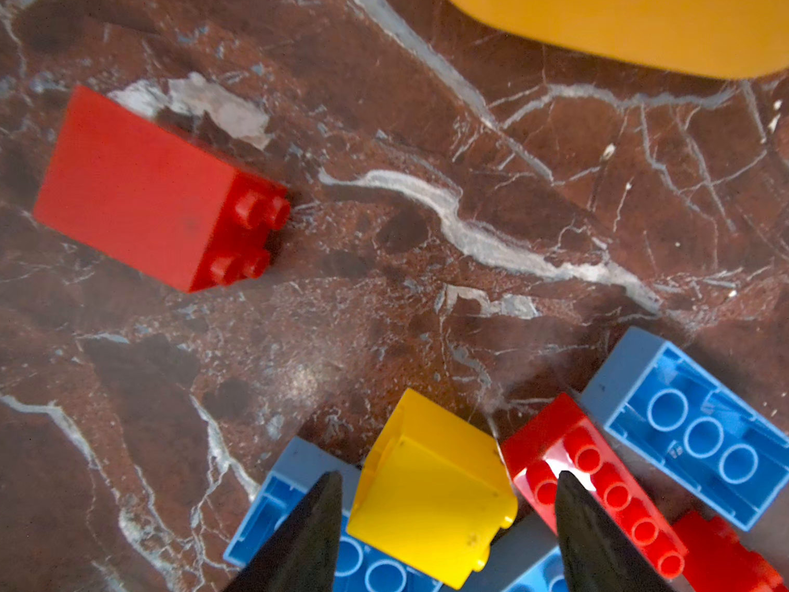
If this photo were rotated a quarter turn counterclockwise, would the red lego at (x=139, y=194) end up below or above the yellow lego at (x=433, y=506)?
Below.
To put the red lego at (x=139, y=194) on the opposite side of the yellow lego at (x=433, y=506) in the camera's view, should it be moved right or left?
Right.
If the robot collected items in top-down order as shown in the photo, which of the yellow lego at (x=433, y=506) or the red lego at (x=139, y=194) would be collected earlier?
The red lego.
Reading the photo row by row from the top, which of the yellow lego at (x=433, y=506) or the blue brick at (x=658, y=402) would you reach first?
The blue brick.
